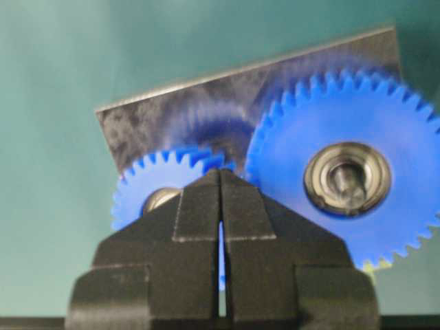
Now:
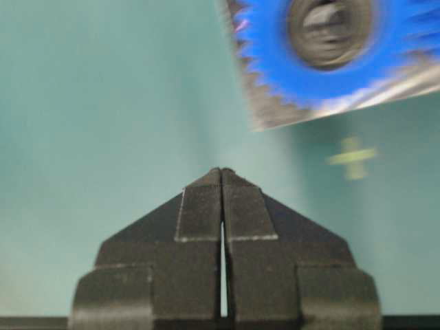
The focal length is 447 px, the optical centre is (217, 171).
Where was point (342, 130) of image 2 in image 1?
hidden
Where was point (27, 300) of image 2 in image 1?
out of view
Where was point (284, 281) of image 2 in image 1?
on the gripper
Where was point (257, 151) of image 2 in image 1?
hidden
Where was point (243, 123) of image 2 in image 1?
hidden
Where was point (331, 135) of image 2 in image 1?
hidden
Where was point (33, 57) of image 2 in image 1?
out of view
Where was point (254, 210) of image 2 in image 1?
on the gripper
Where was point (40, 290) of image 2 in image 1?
out of view
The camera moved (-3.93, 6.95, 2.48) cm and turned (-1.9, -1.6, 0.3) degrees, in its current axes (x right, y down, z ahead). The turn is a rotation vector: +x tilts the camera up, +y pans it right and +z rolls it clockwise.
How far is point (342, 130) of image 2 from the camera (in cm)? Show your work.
Match in image 1: hidden, so can't triangulate
Depth ≈ 24.9 cm
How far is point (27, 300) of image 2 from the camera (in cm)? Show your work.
Match in image 1: out of view, so can't triangulate
Depth ≈ 34.2 cm
